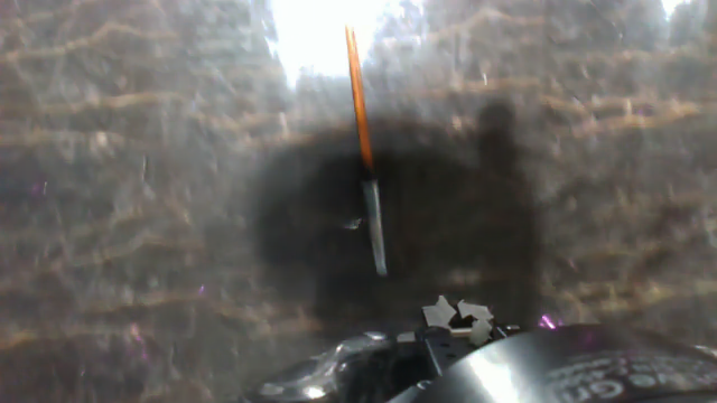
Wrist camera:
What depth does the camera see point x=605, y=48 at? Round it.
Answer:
37 centimetres from the camera.
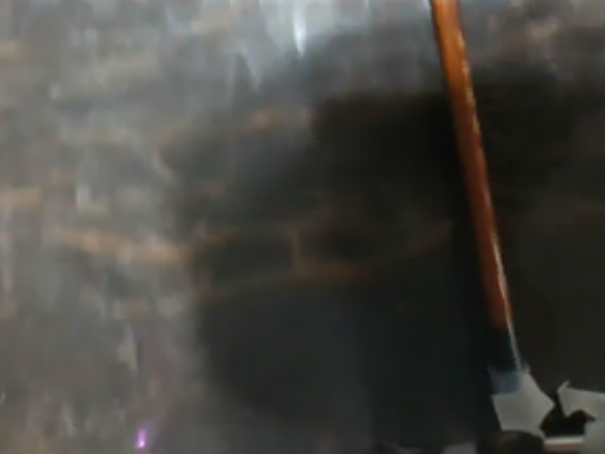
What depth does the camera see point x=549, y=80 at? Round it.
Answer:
27 centimetres from the camera.
